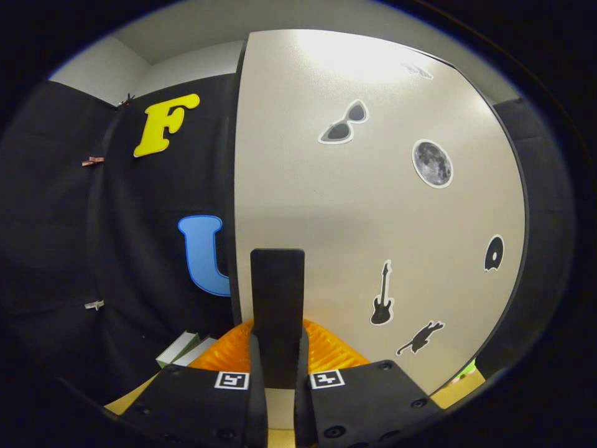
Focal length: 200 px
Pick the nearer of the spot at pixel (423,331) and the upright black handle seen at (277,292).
The upright black handle seen at (277,292), by the look of it.
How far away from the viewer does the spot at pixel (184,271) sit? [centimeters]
Estimated at 52 cm.
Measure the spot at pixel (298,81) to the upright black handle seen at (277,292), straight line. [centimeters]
About 22 cm, straight-line.
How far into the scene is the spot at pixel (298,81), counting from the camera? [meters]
Close to 0.15 m.
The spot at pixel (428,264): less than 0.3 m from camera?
Yes.
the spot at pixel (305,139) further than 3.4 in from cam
Yes.
